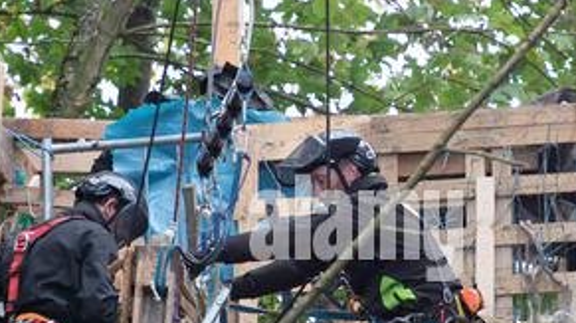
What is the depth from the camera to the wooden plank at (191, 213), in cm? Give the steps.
Edges: (188, 185), (194, 251)
Physical span across the view: about 31.7 cm
Apparent span = sqrt((194 - 188)^2 + (251 - 185)^2) = 66 px
Focal length: about 2030 px
Depth = focal length * physical span / apparent span = 2030 * 31.7 / 66 = 975.0 cm
